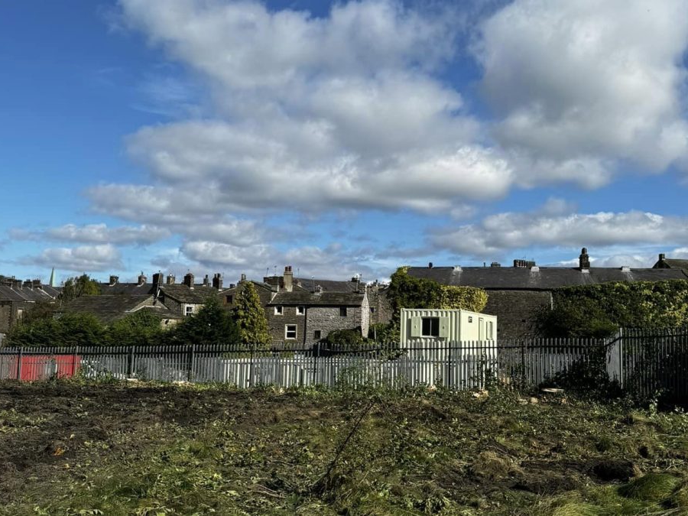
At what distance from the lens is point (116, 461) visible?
397 inches

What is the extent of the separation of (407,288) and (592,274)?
1616cm

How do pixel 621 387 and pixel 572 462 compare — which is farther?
pixel 621 387

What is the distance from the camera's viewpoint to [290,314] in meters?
54.4

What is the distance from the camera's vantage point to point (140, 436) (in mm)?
12381

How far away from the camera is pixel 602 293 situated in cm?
4210

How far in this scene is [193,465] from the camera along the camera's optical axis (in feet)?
31.5

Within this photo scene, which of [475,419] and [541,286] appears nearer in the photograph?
[475,419]

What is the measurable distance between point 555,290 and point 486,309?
5.04m

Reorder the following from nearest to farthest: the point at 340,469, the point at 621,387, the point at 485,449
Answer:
the point at 340,469, the point at 485,449, the point at 621,387

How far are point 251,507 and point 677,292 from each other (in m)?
39.6

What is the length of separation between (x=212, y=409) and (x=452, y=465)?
8.03 metres

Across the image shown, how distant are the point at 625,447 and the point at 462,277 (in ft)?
129

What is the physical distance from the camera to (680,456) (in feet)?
36.2

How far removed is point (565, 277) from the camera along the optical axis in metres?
49.3

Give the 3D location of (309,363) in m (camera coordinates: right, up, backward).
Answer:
(-1.15, -3.52, -22.65)

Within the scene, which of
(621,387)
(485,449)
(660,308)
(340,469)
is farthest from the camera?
(660,308)

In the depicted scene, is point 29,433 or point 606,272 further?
point 606,272

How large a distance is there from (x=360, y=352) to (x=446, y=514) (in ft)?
49.5

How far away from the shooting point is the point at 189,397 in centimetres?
1939

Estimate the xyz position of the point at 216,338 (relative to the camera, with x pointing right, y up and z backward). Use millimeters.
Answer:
(-6689, -4230, -35966)

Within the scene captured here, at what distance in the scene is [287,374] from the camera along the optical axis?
2309 cm

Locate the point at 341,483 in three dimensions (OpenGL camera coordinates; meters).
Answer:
(-0.03, -2.72, -8.20)
